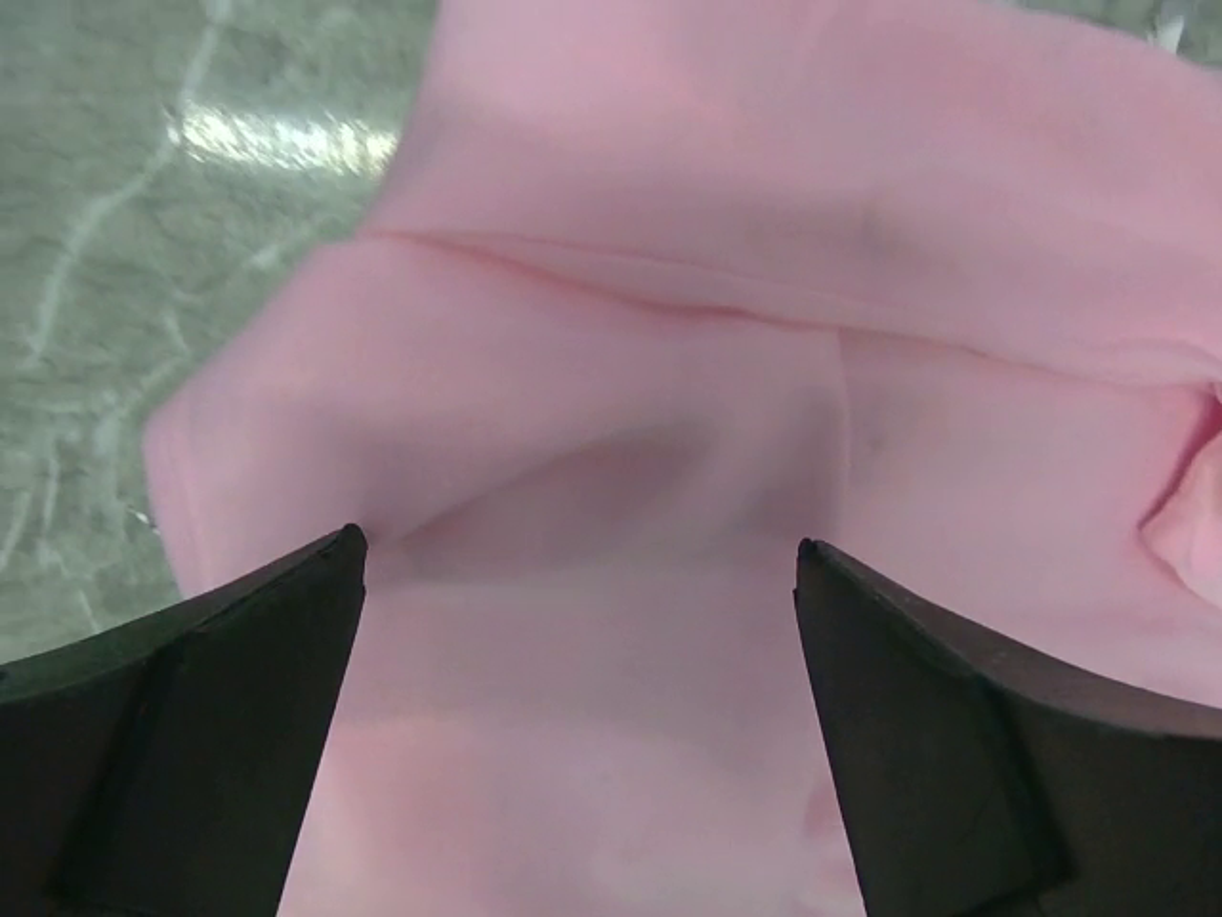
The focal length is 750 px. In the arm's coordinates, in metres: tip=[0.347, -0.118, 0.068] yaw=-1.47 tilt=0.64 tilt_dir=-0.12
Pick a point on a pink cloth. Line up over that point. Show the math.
Pink cloth: at (711, 281)
Where the gripper would land: (560, 494)
Error right in the picture ≈ 0.036 m
Error up in the picture ≈ 0.052 m
Picture right, in the arm's axes = (cos(yaw), sin(yaw)) = (cos(-1.47), sin(-1.47)) = (0.101, -0.995)
Picture up, in the arm's axes = (-sin(yaw), cos(yaw)) = (0.995, 0.101)
Move = error right * picture right + error up * picture up = 0.036 * (0.101, -0.995) + 0.052 * (0.995, 0.101) = (0.055, -0.031) m
Goal = tip + move = (0.347, -0.118) + (0.055, -0.031) = (0.402, -0.149) m
Length of the move = sqrt(0.055^2 + (-0.031)^2) = 0.063 m
Lined up before moving (within 0.02 m)? 0.063 >= 0.02, so no
